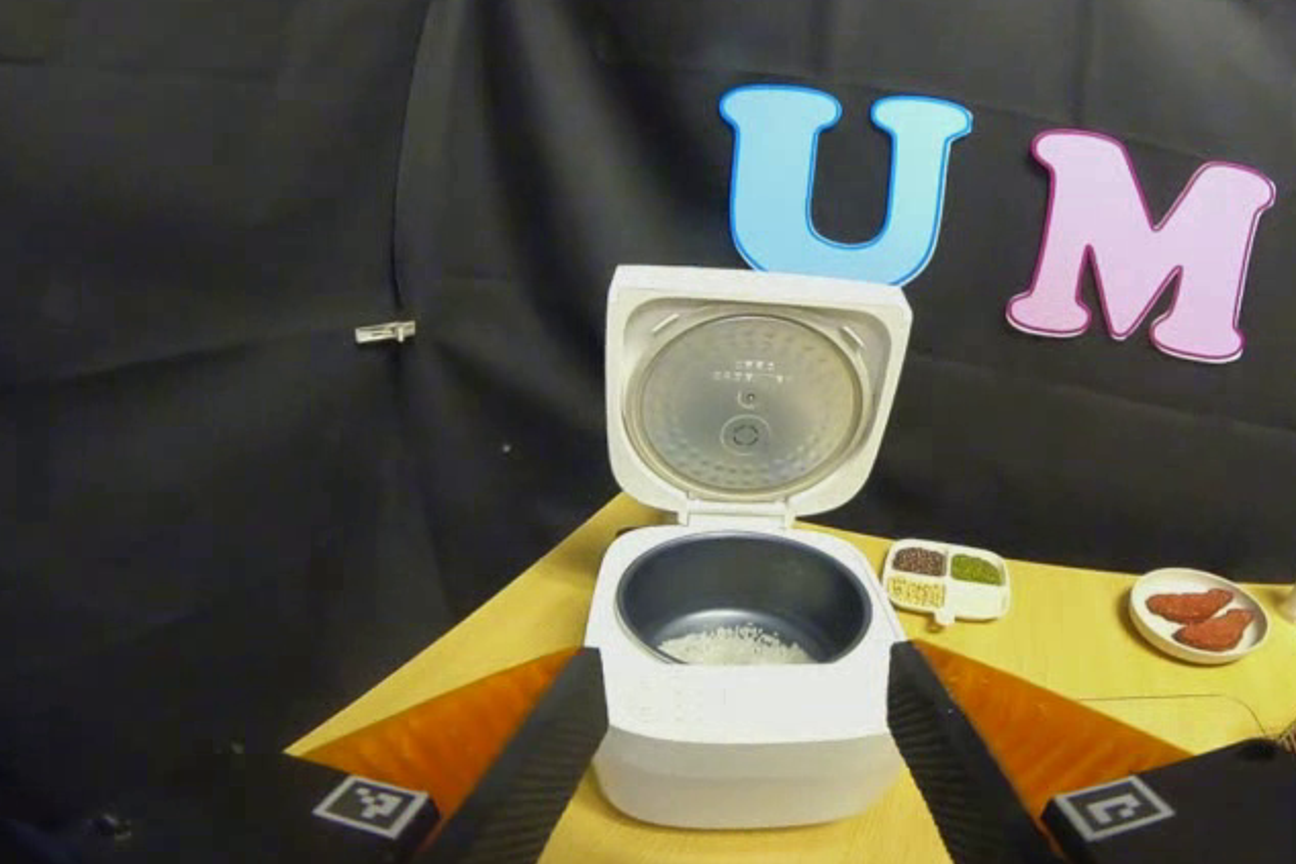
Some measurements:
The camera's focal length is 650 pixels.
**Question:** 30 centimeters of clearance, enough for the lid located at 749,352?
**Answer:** Yes

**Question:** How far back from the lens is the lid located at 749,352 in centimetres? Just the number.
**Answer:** 50.5

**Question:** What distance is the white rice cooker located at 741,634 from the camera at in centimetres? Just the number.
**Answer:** 56.0

